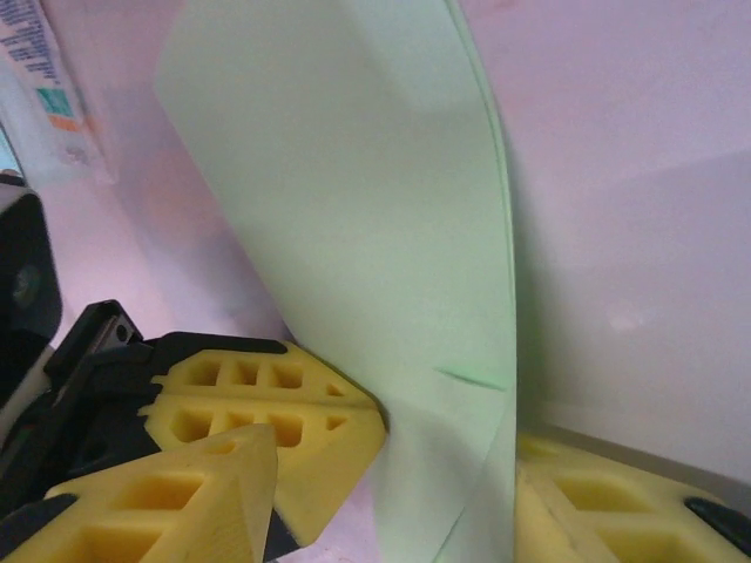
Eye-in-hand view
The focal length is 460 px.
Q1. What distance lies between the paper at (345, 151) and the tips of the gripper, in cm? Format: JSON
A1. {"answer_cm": 6.4}

